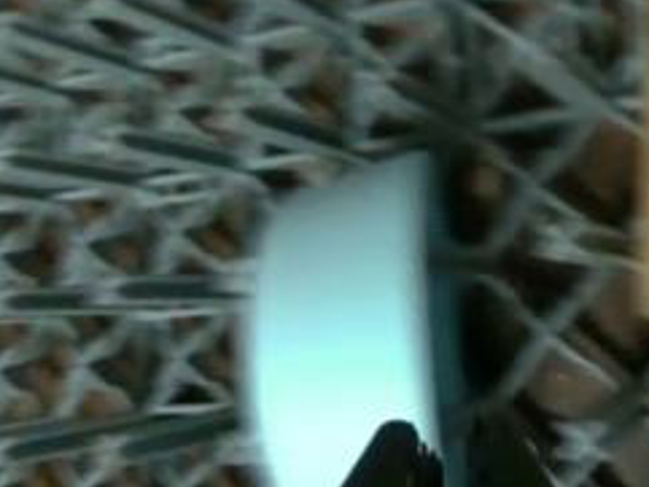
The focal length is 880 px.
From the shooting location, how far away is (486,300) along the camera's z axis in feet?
1.075

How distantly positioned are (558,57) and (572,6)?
20 millimetres

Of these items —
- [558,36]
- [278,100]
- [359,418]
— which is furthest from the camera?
[278,100]

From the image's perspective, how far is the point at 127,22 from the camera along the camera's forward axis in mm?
414

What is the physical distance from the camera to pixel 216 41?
385 mm

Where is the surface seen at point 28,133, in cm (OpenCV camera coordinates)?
(-14.2, -5.5, 44.4)

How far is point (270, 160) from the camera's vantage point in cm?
37.4

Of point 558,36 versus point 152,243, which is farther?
point 152,243

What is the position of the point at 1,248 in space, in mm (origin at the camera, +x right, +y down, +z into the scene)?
(-155, 1, 449)

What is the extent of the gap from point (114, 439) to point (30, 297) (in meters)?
0.080

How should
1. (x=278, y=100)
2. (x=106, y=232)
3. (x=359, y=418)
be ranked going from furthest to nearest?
(x=106, y=232) → (x=278, y=100) → (x=359, y=418)

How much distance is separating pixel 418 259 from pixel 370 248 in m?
0.015

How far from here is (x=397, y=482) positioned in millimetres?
79

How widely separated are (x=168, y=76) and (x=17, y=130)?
91mm

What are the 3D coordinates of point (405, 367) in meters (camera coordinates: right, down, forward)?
(0.022, 0.032, 0.232)

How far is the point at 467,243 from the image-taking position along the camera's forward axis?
0.332 metres

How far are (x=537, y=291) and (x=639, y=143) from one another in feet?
0.216

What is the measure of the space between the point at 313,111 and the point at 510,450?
0.291 meters

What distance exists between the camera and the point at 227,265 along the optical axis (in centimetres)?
38.3

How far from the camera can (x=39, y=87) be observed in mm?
437

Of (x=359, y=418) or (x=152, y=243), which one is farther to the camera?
(x=152, y=243)

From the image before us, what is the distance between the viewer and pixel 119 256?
41.5cm

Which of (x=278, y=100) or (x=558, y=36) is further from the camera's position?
(x=278, y=100)
